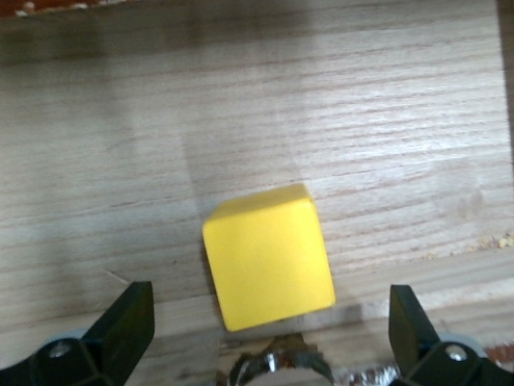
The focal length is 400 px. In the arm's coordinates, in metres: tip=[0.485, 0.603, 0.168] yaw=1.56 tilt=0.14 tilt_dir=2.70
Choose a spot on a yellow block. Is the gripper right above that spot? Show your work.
Yellow block: pixel (263, 237)
Going straight down, the gripper lands at: (275, 288)
Error right in the picture ≈ -0.004 m
Error up in the picture ≈ 0.022 m
Picture right, in the arm's axes = (cos(yaw), sin(yaw)) = (cos(1.56), sin(1.56)) = (0.011, 1.000)
Picture up, in the arm's axes = (-sin(yaw), cos(yaw)) = (-1.000, 0.011)
Move = error right × picture right + error up × picture up = -0.004 × (0.011, 1.000) + 0.022 × (-1.000, 0.011) = (-0.022, -0.004) m
Target = tip + move = (0.485, 0.603) + (-0.022, -0.004) = (0.463, 0.599) m
Distance to move = √((-0.022)² + (-0.004)²) = 0.022 m
Lined up (within 0.02 m)? 0.022 ≥ 0.02, so no
